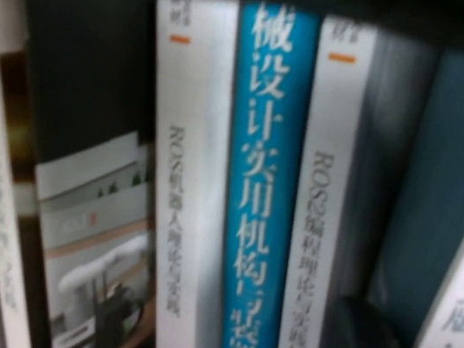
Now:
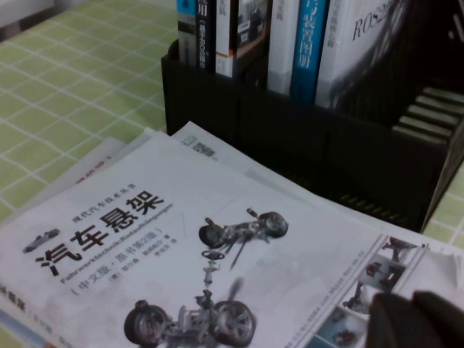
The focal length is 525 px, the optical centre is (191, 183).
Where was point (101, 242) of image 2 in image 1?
out of view
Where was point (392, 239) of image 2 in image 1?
out of view
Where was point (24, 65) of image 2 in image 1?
out of view
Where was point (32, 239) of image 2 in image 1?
out of view
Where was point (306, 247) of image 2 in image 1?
out of view
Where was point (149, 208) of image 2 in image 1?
out of view
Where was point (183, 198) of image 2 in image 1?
out of view
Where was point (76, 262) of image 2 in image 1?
out of view
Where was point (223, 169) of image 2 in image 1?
out of view
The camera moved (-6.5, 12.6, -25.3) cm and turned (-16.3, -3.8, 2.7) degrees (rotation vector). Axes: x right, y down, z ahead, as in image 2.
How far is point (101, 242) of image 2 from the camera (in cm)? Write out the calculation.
Match in image 1: out of view, so can't triangulate
Estimated depth ~ 34.5 cm
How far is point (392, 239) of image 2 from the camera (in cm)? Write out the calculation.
Match in image 1: out of view, so can't triangulate
Estimated depth ~ 34.1 cm
